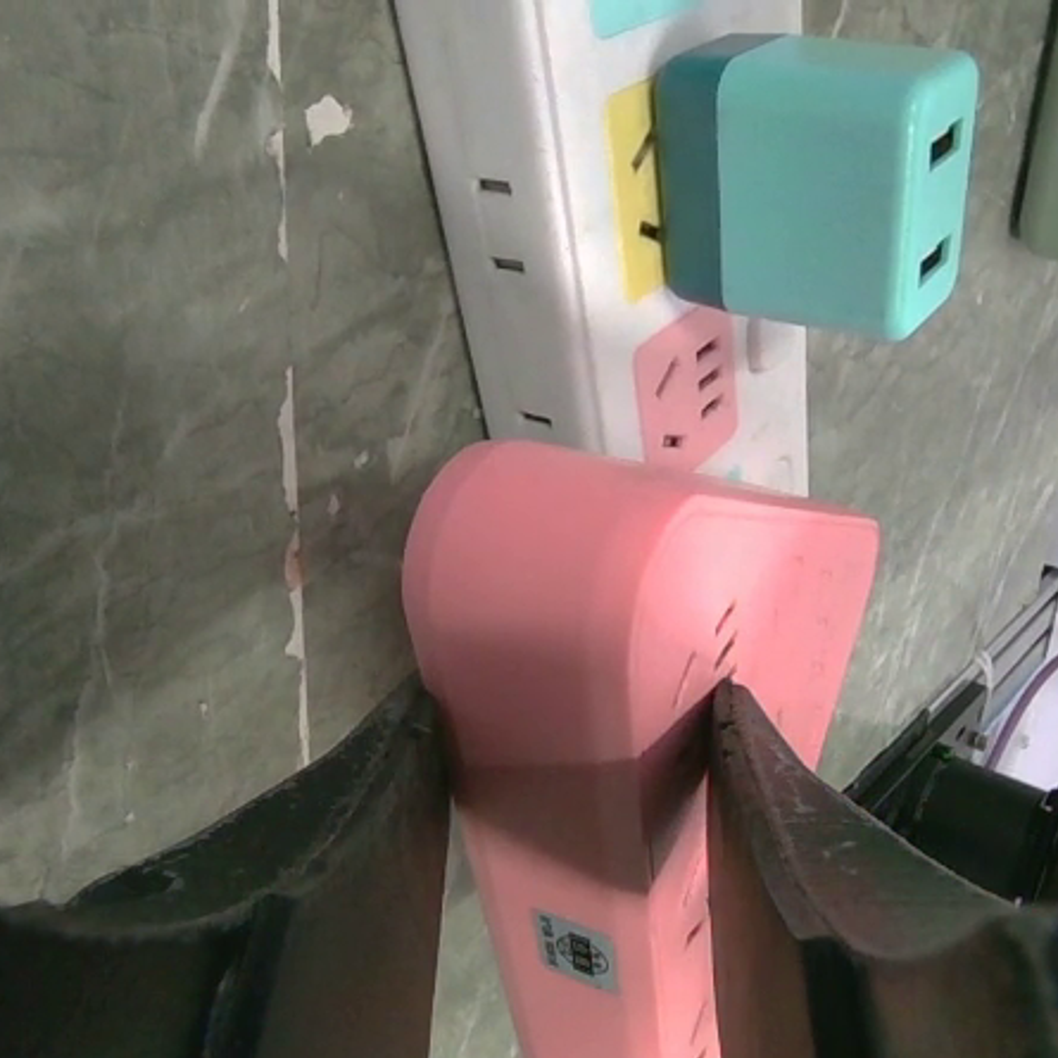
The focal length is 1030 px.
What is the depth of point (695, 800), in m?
0.145
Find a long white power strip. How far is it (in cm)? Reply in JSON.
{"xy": [628, 374], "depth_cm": 18.3}
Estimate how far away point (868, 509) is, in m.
0.386
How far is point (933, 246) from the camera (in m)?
0.161
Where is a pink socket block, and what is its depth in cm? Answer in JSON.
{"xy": [614, 581], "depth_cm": 11.0}
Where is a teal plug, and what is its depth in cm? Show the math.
Position in the image: (819, 129)
Opposite edges: (660, 168), (963, 199)
Apparent size = √((963 - 660)² + (199 - 168)²) = 305 px
Real size ≈ 4.8 cm
Depth = focal length × real size / apparent size = 1030 × 4.8 / 305 = 16.2 cm
